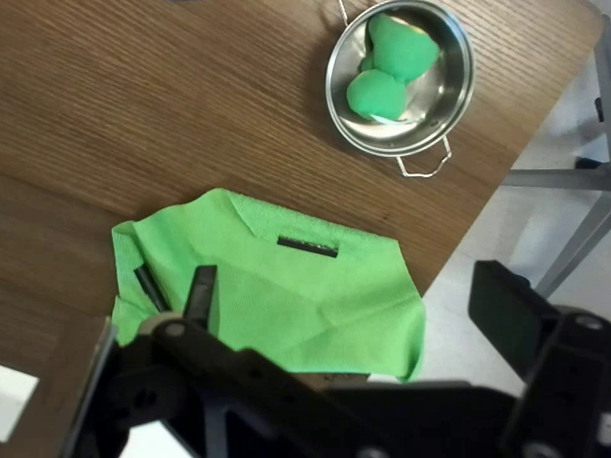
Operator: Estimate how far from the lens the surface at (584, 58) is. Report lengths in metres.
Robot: ~0.371 m
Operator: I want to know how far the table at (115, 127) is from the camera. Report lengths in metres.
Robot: ~0.337 m
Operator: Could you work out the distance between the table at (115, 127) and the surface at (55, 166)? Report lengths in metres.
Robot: ~0.055 m
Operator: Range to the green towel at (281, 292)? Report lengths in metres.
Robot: ~0.394 m
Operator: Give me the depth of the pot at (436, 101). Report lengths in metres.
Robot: ~0.358 m
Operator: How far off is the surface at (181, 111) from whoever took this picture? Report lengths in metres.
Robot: ~0.341 m
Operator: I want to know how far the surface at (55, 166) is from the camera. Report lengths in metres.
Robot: ~0.340 m
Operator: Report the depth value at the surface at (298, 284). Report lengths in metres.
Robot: ~0.395 m
